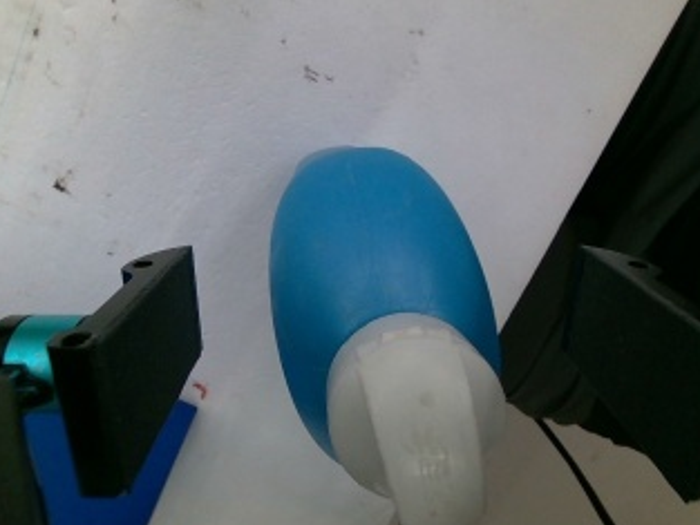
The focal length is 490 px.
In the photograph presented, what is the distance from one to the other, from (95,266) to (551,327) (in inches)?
13.17

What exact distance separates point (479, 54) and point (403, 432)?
9.13 inches

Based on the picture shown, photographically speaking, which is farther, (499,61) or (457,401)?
(499,61)

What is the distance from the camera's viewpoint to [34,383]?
0.072m

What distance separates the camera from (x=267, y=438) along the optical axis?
0.293 m

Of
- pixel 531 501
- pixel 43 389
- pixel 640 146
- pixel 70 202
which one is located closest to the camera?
pixel 43 389

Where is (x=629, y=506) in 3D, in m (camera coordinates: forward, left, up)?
(1.103, -0.632, -0.553)

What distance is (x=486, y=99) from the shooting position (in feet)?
0.862

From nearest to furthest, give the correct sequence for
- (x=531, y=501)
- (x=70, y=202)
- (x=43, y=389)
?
(x=43, y=389) < (x=70, y=202) < (x=531, y=501)

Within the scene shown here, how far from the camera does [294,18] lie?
24.6 centimetres

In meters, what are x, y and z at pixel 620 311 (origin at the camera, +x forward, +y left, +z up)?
(0.090, -0.050, -0.009)

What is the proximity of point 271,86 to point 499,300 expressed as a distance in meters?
0.176

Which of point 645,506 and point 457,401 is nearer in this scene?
point 457,401

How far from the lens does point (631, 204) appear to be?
39.0 centimetres

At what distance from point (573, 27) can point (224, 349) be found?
0.854 ft

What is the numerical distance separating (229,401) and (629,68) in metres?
0.293

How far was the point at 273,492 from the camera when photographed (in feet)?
0.987

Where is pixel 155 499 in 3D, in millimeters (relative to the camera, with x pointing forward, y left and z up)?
(212, 86, -105)

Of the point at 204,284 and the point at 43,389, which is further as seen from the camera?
the point at 204,284

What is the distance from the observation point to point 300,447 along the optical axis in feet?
0.971

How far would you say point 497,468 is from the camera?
3.533 ft

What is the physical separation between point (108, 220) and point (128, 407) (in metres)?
0.212

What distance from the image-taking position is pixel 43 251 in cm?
25.9
